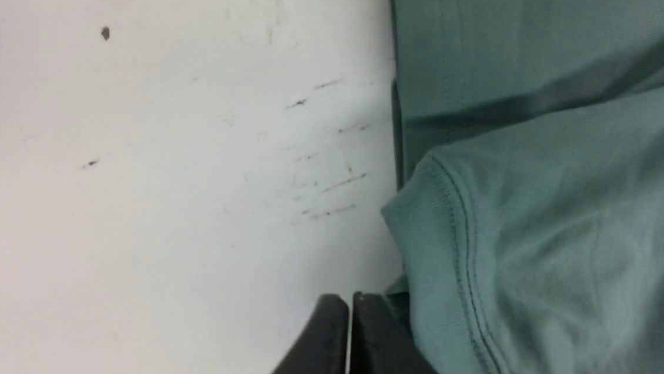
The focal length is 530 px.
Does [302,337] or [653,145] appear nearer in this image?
[302,337]

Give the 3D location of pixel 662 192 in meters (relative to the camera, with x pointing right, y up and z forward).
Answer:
(0.125, -0.002, 0.198)

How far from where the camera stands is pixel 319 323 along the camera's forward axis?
9.9cm

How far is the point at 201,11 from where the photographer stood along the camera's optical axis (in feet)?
0.628

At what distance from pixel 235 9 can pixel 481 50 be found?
9.0cm

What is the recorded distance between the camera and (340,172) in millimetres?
199

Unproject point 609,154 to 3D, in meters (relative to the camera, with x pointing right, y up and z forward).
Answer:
(0.104, 0.012, 0.198)

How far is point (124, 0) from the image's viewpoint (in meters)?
0.191

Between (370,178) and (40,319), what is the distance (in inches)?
5.46

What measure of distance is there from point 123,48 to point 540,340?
7.41 inches

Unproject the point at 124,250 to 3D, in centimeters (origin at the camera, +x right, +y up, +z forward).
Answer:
(-7.9, -2.4, 20.3)

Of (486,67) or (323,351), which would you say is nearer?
(323,351)

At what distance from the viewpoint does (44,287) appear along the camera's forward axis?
0.205 m

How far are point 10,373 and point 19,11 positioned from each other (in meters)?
0.138

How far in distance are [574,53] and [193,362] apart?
0.612 ft

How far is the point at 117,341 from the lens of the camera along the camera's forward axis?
0.208 m

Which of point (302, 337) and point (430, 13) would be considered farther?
point (430, 13)

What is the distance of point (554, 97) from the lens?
198 mm

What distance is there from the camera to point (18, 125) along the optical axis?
0.645ft

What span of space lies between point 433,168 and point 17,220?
0.513ft

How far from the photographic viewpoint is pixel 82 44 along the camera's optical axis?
7.60 inches
